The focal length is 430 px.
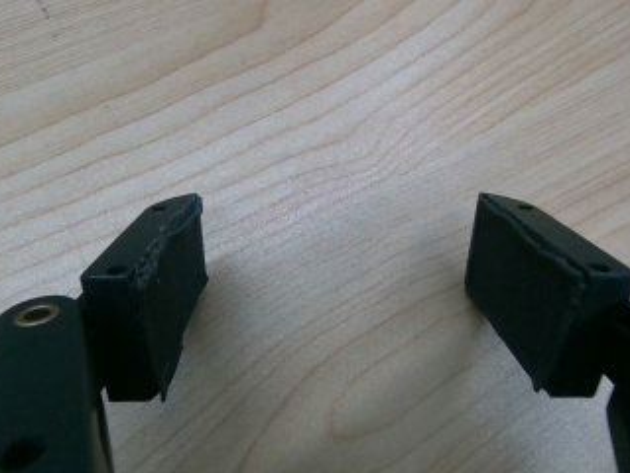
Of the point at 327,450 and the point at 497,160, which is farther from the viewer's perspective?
the point at 497,160

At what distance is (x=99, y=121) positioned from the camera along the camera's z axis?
0.125m

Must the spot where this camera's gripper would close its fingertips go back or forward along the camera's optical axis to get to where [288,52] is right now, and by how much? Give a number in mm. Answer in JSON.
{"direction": "forward", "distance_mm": 31}

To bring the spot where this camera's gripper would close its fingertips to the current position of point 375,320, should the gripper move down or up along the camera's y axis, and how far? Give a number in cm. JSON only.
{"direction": "down", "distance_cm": 2.4}

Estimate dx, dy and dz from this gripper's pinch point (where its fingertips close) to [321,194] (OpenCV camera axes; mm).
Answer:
(-1, -7, 8)

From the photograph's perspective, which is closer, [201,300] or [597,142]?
[201,300]

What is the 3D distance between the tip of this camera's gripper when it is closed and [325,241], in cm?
0.6

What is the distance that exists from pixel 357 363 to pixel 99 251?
2.73 inches

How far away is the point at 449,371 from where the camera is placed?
9.6 centimetres

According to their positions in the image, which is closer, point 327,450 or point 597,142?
point 327,450

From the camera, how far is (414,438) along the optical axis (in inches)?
3.54

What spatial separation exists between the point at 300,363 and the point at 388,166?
0.059 m

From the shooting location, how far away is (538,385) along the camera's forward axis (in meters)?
0.073

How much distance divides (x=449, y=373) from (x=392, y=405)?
0.59 inches

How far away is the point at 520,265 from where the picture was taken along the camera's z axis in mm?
78

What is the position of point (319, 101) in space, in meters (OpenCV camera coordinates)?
(0.001, -0.041, 0.130)

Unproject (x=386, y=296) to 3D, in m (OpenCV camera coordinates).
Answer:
(0.017, 0.014, 0.104)

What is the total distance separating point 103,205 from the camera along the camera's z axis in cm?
11.2

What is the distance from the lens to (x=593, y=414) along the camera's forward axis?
9.3 cm

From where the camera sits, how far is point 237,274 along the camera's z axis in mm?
105

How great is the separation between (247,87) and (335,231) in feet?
0.183

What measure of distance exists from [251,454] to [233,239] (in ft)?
0.163

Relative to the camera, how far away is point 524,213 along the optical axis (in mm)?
82

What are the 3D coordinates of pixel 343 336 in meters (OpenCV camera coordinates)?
(0.007, 0.023, 0.099)

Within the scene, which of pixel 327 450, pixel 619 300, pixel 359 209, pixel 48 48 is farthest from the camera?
pixel 48 48

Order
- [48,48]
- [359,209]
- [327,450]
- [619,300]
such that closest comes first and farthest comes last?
[619,300] < [327,450] < [359,209] < [48,48]

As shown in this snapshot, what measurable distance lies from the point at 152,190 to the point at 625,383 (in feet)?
0.359
